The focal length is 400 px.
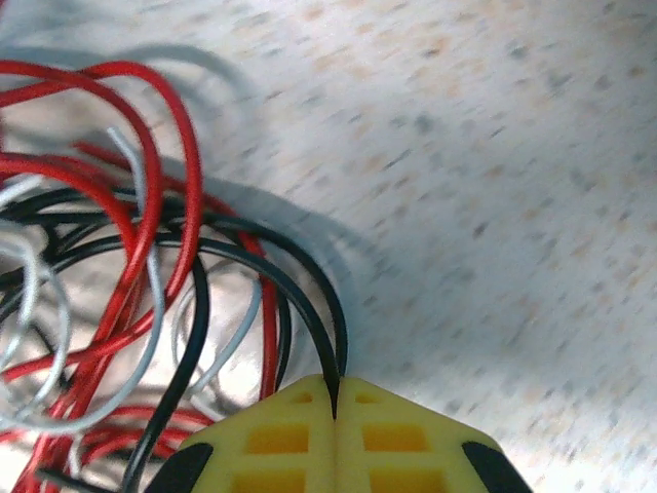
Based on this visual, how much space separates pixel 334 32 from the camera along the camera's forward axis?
0.308 feet

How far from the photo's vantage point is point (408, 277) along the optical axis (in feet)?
0.336

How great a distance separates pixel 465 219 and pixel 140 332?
0.085 m

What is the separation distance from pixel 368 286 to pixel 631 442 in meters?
0.082

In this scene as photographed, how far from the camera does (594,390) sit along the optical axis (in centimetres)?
10.4

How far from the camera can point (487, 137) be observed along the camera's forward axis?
9.5 cm

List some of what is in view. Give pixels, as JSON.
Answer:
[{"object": "black cable", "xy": [308, 308]}]

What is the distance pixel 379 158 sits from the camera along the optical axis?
98 mm

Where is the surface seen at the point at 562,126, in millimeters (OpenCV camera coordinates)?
(55, -29, 94)

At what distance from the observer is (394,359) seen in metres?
0.106

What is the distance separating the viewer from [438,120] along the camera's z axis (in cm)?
9.6

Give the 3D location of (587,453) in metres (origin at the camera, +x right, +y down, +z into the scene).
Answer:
(0.069, 0.055, 0.107)

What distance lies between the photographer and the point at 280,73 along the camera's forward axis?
96 mm

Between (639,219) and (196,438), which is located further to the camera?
(639,219)

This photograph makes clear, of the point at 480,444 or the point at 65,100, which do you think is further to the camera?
the point at 65,100

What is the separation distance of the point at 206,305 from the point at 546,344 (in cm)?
8.5

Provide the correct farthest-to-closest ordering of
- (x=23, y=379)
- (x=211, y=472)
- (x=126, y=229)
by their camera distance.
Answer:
(x=23, y=379)
(x=126, y=229)
(x=211, y=472)
